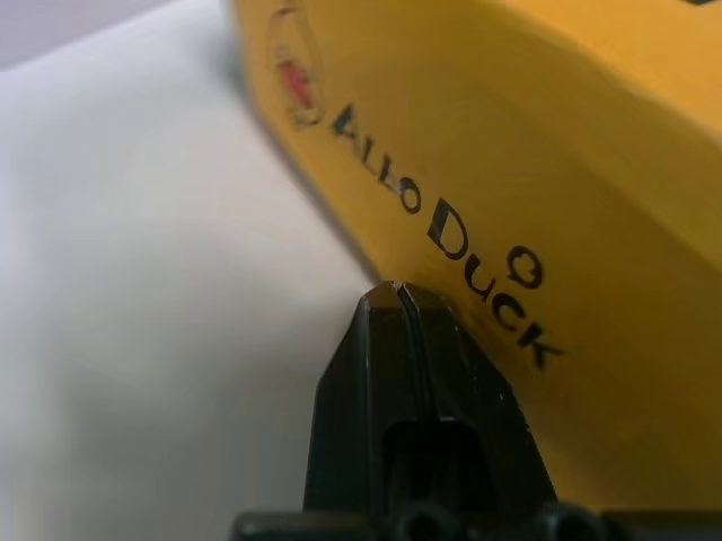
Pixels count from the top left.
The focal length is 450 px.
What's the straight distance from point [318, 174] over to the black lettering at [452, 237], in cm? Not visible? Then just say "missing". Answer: 5.1 cm
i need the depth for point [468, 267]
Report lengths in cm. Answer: 7.8 cm
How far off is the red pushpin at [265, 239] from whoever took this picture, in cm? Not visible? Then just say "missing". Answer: missing
